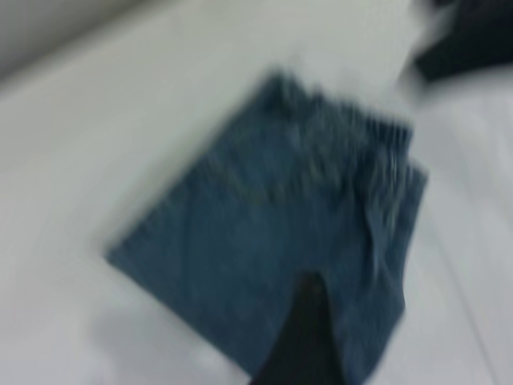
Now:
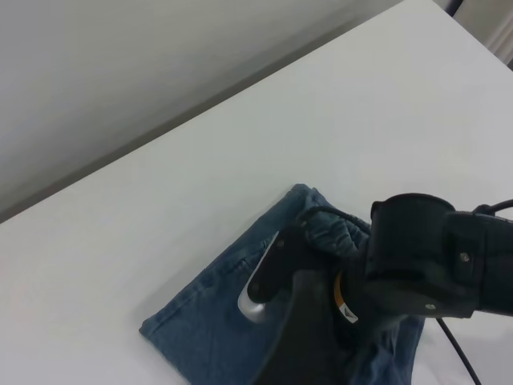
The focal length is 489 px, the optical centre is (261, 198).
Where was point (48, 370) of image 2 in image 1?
out of view
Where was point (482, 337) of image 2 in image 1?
[481, 281]
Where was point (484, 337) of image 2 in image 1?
[483, 281]
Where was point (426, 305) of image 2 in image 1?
moved
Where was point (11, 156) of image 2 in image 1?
out of view
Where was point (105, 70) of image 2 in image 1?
out of view
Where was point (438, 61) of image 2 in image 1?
out of view
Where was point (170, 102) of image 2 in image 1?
out of view
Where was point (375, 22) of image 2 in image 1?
out of view
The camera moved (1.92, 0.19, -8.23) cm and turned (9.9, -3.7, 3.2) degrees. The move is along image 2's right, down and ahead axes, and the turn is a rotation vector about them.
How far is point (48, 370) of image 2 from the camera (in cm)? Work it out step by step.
In image 1: out of view, so can't triangulate
Estimated depth ~ 48.4 cm
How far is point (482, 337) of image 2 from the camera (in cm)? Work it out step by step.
In image 1: (481, 281)
Lens distortion: small
Corrected for the turn = (481, 281) rotated by (-9.9, 3.7, -3.2) degrees = (538, 361)
Disparity in x = 538 - 482 = 56 px
Pixels from centre = 538 - 261 = 277 px
Depth = (focal length * move right - pixels from centre * move ahead) / disparity = (489 * 1.92 - 277 * (-8.23)) / 56 = (938.88 - (-2279.71)) / 56 = 3218.59 / 56 = 57.5 cm
